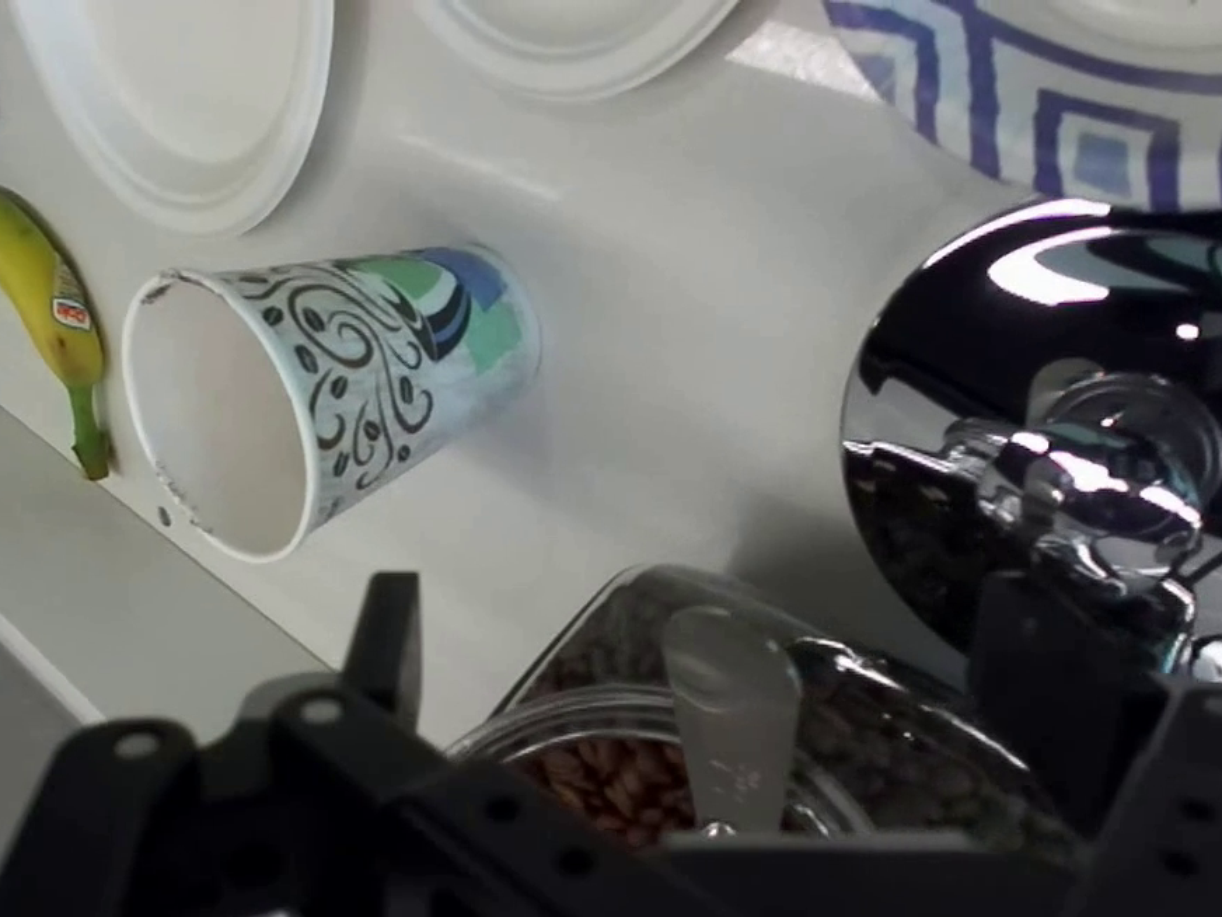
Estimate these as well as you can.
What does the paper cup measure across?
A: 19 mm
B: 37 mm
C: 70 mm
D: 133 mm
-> C
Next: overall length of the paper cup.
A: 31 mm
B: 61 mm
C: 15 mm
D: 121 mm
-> D
